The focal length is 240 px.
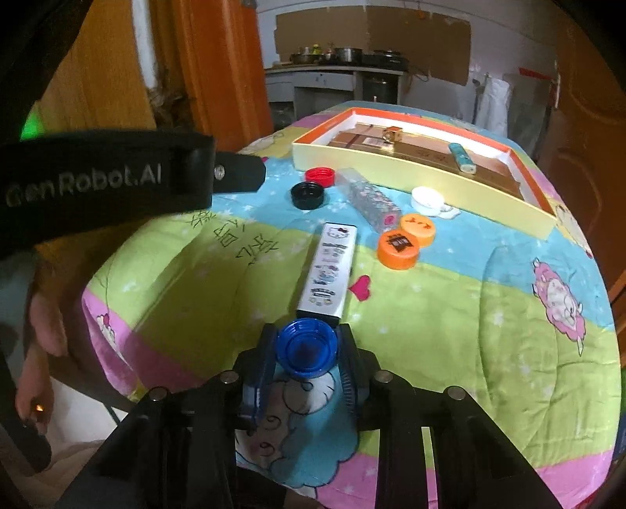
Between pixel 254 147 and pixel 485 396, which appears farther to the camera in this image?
pixel 254 147

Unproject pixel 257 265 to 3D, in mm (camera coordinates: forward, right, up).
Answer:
(165, -36, 2)

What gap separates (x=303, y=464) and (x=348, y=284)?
107mm

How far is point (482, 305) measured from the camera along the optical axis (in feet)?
0.422

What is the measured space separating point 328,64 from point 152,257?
186.7 cm

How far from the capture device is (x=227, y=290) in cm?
15.2

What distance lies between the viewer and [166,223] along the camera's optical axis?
0.678 feet

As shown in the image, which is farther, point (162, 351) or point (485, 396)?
point (162, 351)

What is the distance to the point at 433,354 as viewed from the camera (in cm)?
11.3

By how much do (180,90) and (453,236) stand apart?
0.362 meters

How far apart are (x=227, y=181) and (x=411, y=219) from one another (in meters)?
0.137

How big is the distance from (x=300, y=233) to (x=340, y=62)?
184.2cm

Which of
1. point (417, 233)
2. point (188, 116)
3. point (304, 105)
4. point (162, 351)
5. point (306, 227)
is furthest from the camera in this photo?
point (304, 105)

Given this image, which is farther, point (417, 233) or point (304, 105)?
point (304, 105)

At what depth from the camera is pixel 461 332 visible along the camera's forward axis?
0.392 feet

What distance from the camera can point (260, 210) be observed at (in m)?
0.207

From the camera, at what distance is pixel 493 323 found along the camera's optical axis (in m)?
0.119

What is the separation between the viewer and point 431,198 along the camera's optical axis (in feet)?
0.640

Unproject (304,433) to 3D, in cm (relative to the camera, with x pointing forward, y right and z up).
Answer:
(9.4, -0.2, -7.7)

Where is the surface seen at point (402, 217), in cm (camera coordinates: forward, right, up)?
(17.7, 7.3, 4.0)

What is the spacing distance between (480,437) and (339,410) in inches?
2.73

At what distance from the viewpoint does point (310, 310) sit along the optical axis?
0.421 feet

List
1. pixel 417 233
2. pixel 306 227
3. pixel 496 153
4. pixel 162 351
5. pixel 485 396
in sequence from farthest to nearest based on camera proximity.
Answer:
pixel 496 153, pixel 306 227, pixel 417 233, pixel 162 351, pixel 485 396
